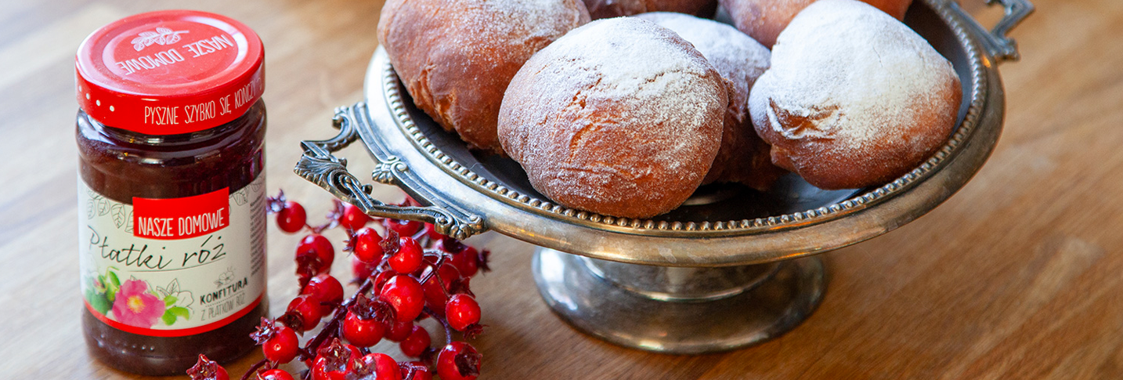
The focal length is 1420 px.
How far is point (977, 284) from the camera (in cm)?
61.3
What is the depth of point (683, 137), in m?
0.491
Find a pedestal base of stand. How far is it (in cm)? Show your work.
Position in the image: (678, 314)
Opposite edges: (543, 298), (813, 309)
Size in pixels = √((813 - 543)² + (309 - 298)²) = 270 px
Actual size ≈ 11.1 cm
Distance from the camera = focal length × actual size / size in pixels = 1420 × 11.1 / 270 = 58.4 cm
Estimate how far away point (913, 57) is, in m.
0.530
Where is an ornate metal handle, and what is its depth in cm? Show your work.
Position in the image: (384, 172)
Opposite edges: (303, 141), (476, 233)
Size in pixels = √((476 - 303)² + (233 - 141)²) = 196 px
Actual size ≈ 6.9 cm
Distance from the camera = focal length × actual size / size in pixels = 1420 × 6.9 / 196 = 50.0 cm
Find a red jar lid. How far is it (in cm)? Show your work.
Position in the image: (170, 71)
Opposite edges: (77, 77), (261, 64)
Size in pixels = √((261 - 77)² + (77 - 64)²) = 184 px
Actual size ≈ 6.3 cm
Distance from the camera = focal length × actual size / size in pixels = 1420 × 6.3 / 184 = 48.6 cm
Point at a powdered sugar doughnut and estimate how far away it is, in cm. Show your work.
Position in the image: (615, 118)
Opposite edges: (499, 124), (723, 111)
Size in pixels = √((723 - 499)² + (124 - 111)²) = 224 px
Actual size ≈ 7.8 cm
Distance from the camera = focal length × actual size / size in pixels = 1420 × 7.8 / 224 = 49.4 cm
